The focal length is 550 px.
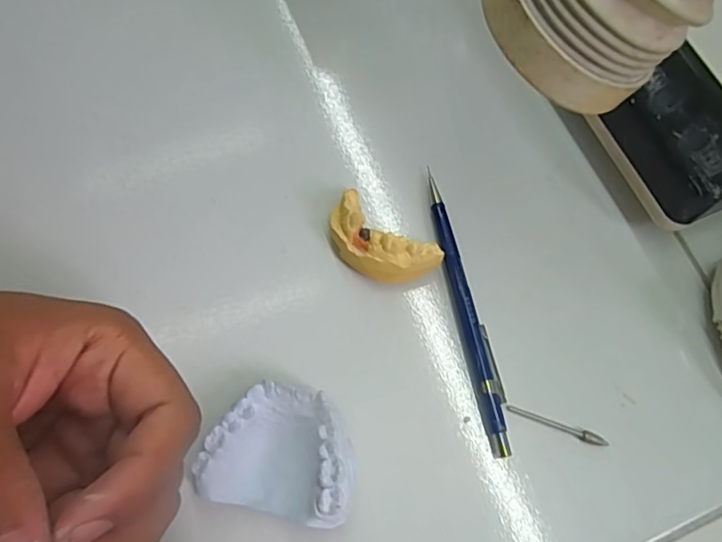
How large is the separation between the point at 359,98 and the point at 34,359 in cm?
33.3

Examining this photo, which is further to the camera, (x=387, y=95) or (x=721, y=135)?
(x=387, y=95)

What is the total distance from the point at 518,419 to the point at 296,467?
0.099m

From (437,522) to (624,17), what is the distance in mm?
199

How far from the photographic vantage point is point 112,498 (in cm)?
14.6

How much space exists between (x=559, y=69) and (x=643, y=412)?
163 millimetres

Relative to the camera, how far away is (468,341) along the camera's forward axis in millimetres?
248

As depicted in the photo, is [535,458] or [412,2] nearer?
[535,458]

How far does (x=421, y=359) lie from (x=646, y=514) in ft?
0.382

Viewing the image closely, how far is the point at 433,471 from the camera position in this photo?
0.236 meters

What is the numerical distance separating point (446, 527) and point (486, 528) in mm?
17

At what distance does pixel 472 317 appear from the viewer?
9.87 inches

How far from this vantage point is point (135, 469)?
15.3cm

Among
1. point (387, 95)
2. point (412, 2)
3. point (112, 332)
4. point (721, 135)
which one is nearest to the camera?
point (112, 332)

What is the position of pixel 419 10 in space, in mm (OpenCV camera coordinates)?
(40, -176, 367)

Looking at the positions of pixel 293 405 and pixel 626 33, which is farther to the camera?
pixel 293 405

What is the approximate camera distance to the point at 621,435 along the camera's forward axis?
23.8 centimetres

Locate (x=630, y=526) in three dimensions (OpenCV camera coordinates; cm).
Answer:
(11.5, 10.9, 22.6)

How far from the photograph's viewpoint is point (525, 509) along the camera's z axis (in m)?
0.230

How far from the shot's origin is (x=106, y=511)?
0.144m

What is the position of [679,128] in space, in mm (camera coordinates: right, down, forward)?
(136, -61, 224)

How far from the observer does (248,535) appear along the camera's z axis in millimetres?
228

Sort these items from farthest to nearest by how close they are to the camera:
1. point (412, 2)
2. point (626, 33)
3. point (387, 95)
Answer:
point (387, 95), point (412, 2), point (626, 33)
